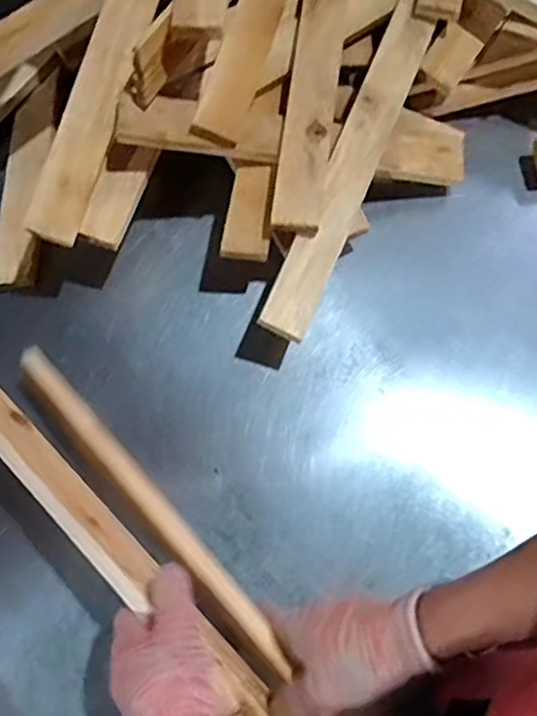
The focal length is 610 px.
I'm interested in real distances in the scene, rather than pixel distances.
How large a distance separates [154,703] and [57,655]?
19.6cm

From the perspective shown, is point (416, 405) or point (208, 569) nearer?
point (208, 569)

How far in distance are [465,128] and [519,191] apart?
107 millimetres

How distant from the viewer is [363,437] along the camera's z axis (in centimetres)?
62.9

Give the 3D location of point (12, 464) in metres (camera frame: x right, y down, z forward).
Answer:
(-0.229, 0.095, 0.528)

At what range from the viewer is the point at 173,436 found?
635mm

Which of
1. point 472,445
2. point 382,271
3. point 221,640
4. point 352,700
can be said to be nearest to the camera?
point 352,700

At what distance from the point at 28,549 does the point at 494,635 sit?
0.436 meters

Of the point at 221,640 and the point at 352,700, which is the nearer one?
the point at 352,700

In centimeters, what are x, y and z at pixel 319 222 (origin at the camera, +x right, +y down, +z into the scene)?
(5.2, -13.8, 63.9)

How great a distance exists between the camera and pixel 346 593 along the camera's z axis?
0.568 m

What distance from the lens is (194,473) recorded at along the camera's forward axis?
616 millimetres

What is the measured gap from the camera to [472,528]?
0.589 m

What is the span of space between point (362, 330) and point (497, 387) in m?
0.159

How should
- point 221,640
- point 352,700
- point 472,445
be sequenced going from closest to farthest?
point 352,700 → point 221,640 → point 472,445

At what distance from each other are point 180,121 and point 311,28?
190 millimetres

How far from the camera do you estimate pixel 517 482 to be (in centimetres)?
61.6

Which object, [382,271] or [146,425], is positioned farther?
[382,271]

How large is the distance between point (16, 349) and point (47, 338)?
0.123 feet

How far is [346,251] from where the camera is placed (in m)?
0.711

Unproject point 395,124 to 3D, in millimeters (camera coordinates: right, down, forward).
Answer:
(144, -263, 721)

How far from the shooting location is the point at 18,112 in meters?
0.787

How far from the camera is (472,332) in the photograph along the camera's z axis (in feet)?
2.278
